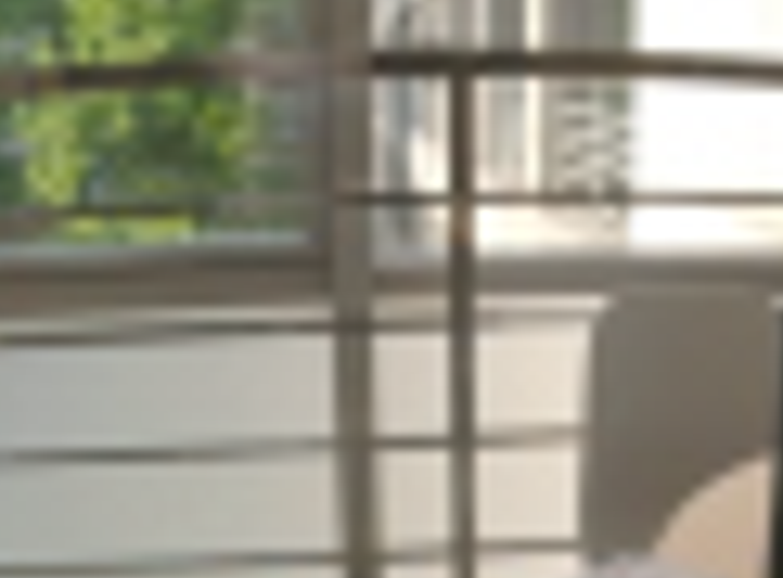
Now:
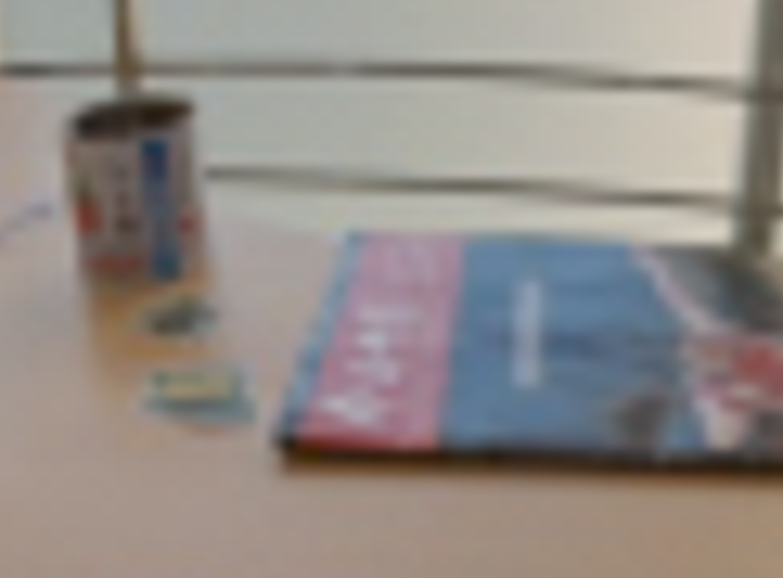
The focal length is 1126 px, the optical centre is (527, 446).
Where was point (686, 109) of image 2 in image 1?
[277, 469]
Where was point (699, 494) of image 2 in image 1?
out of view
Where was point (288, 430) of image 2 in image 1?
out of view
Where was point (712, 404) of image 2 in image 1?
out of view
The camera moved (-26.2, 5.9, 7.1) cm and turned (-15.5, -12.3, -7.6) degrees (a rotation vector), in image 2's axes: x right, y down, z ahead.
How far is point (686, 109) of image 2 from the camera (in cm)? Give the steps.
Same point in image 1: (277, 469)
Lens distortion: too large to triangulate
Estimated depth ≈ 187.4 cm
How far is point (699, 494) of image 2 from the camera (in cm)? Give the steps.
Same point in image 1: out of view, so can't triangulate
Estimated depth ≈ 43.2 cm
